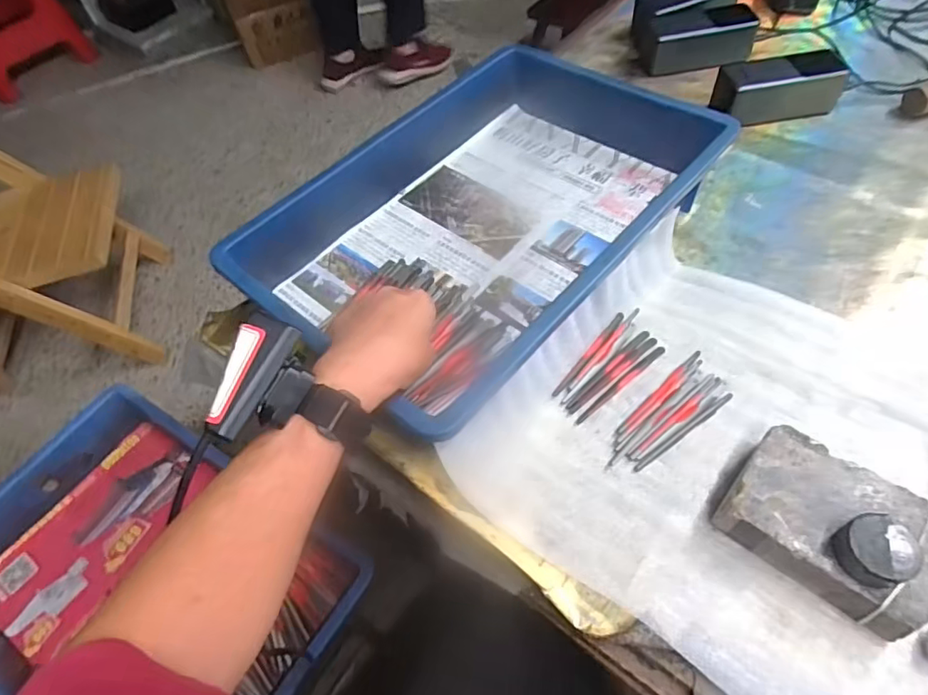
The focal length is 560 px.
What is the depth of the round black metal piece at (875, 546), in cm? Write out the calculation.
Endpoints: (829, 549), (921, 549)
True span ≈ 5.4 cm
Apparent span = 921 - 829 = 92 px
Distance from the camera = focal length * true span / apparent span = 560 * 5.4 / 92 = 32.9 cm
